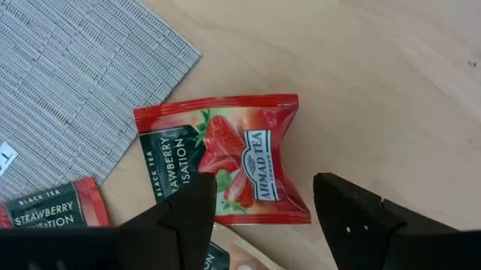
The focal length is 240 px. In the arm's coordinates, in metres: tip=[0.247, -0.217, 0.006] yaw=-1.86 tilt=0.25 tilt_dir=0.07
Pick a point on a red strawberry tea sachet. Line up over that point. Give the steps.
Red strawberry tea sachet: at (222, 157)
Spot straight below the gripper: (266, 174)
Gap right in the image ~ -0.021 m
Gap up in the image ~ 0.007 m
Image right, in the arm's axes = (cos(yaw), sin(yaw)) = (cos(-1.86), sin(-1.86)) = (-0.285, -0.958)
Image up, in the arm's axes = (-sin(yaw), cos(yaw)) = (0.958, -0.285)
Move = gap right * image right + gap up * image up = -0.021 * (-0.285, -0.958) + 0.007 * (0.958, -0.285) = (0.013, 0.018) m
New position = tip + move = (0.247, -0.217) + (0.013, 0.018) = (0.260, -0.199) m
Length of the move = sqrt(0.013**2 + 0.018**2) = 0.022 m
Lined up to begin with (within 0.02 m)? 0.022 >= 0.02, so no
